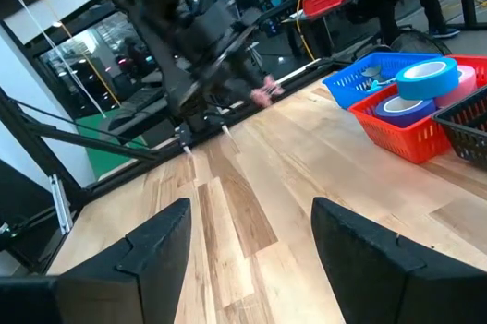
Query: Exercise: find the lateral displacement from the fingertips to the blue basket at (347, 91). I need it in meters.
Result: 0.183 meters right or so.
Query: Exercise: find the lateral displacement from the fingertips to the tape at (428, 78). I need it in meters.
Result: 0.212 meters right or so.
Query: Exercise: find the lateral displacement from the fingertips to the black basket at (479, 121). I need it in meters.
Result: 0.245 meters right or so.
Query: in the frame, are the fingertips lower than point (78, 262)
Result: No.
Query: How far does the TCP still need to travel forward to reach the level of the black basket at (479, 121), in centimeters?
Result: 19.9 centimeters ahead.
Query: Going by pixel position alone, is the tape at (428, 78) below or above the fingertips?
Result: The tape at (428, 78) appears above the fingertips in the photo.
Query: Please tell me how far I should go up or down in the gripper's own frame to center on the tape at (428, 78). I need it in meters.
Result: Move 0.023 meters up.
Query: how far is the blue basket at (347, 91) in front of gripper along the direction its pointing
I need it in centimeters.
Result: 39.2 centimeters.
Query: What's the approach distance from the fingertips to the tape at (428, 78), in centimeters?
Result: About 24.3 centimeters, forward only.
